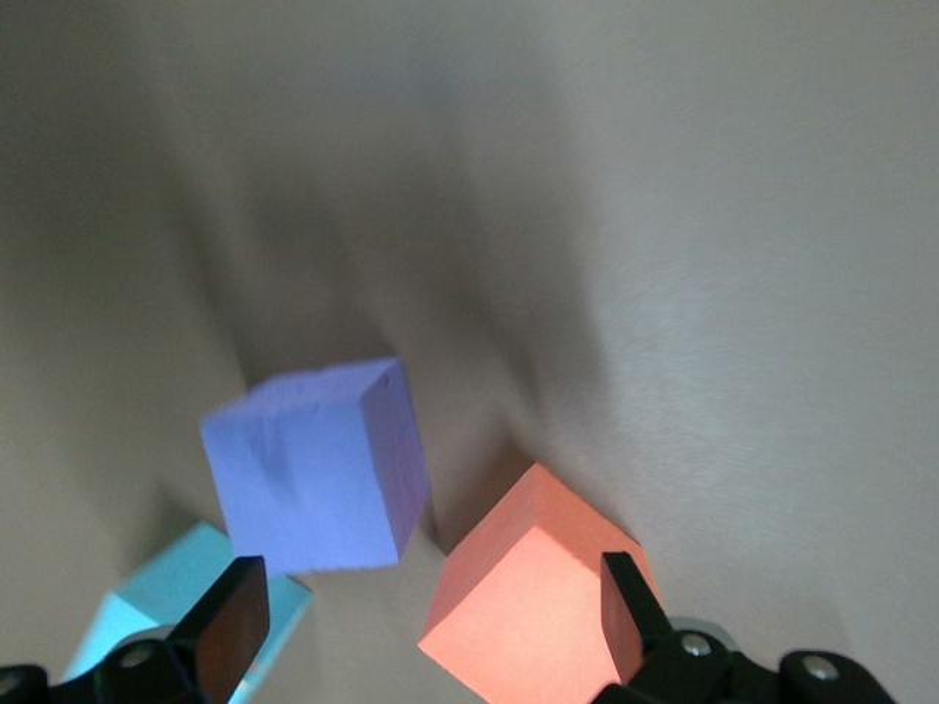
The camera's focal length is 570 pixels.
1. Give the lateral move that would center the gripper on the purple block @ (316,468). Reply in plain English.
I'd say 4 centimeters to the left.
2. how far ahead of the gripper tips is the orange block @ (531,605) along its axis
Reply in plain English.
Something like 2 centimeters.
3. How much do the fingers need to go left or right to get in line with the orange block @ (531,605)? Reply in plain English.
3 centimeters to the right to line up with the orange block @ (531,605).
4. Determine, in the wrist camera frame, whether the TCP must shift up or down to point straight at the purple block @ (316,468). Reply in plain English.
That's a move up.
